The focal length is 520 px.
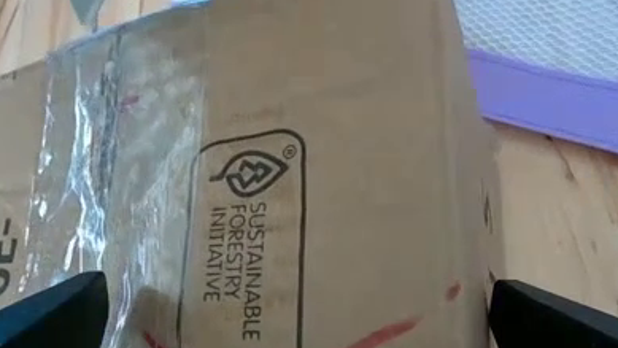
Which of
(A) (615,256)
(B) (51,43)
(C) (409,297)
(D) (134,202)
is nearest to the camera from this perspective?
(C) (409,297)

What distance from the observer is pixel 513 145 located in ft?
0.619

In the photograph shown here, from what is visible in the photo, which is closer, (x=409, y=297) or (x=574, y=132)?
(x=409, y=297)

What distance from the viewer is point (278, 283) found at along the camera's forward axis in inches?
3.67

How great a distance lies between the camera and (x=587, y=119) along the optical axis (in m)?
0.178

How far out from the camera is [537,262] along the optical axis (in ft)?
0.566

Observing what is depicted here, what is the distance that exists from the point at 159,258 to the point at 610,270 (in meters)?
0.136

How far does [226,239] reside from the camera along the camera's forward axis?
100mm

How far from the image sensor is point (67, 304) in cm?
8.3

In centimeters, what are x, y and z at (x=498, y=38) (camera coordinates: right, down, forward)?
(6.9, -4.9, 20.2)

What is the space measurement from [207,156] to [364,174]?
0.115 feet

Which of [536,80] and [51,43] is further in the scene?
[51,43]

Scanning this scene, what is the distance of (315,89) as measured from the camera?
104 mm

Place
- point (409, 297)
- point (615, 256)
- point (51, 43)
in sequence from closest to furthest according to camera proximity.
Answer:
point (409, 297), point (615, 256), point (51, 43)

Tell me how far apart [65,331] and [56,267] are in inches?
1.84

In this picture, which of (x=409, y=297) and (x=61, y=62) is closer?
(x=409, y=297)

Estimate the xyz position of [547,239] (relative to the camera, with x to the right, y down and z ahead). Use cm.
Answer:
(7.7, 2.2, 17.4)

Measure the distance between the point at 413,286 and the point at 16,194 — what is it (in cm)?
11.3

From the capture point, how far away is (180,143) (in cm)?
11.3

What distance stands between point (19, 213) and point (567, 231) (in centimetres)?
16.7

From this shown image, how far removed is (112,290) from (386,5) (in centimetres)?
8.2

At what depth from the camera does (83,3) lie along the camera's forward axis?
0.446 feet

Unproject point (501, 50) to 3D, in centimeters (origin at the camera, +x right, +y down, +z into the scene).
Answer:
(6.9, -4.5, 20.0)
